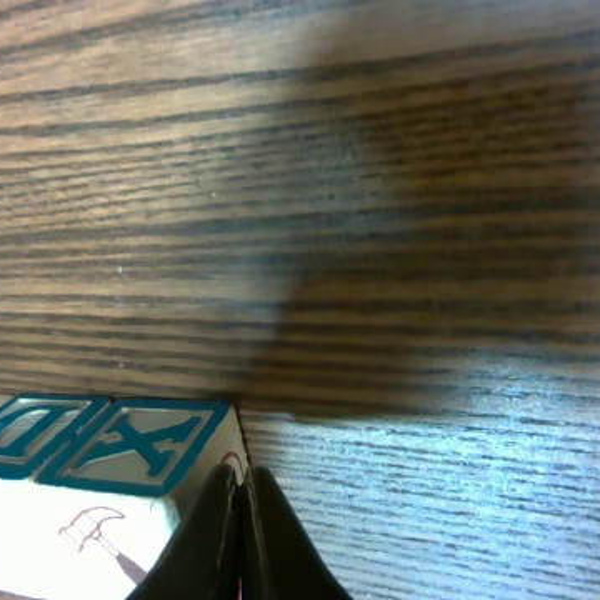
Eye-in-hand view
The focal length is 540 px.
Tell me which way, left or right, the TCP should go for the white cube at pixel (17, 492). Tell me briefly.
Left, no doubt.
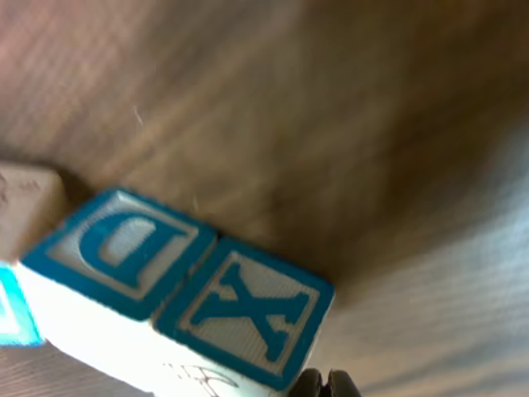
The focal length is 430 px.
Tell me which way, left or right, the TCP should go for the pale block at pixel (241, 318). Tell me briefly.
Left, no doubt.
